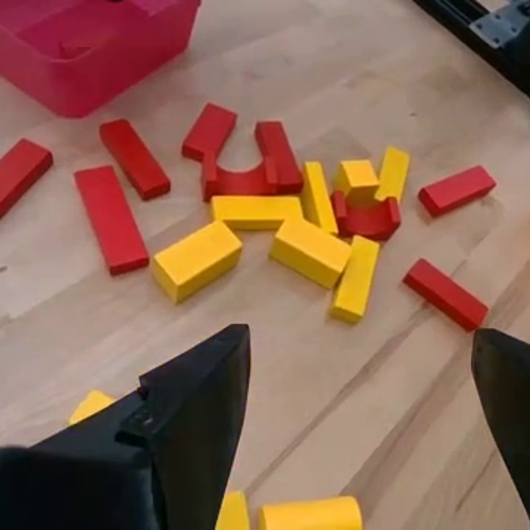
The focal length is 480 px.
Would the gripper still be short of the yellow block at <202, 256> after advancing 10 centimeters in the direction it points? yes
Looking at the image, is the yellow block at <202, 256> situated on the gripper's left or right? left
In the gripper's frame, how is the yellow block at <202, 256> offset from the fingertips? left: 9.4 centimeters / down: 5.5 centimeters / forward: 23.4 centimeters
